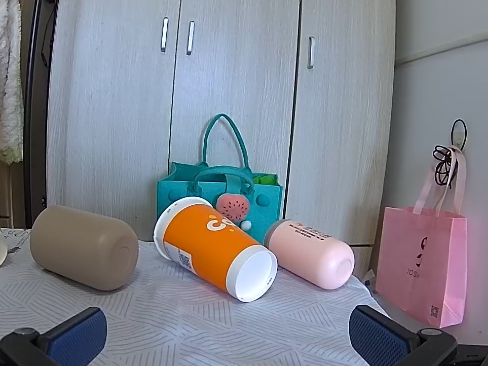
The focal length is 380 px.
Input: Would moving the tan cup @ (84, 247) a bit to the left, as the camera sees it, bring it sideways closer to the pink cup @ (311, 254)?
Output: no
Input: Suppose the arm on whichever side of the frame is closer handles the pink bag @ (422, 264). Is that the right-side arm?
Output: yes
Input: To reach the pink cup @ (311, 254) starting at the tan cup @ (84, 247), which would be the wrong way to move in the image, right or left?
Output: left
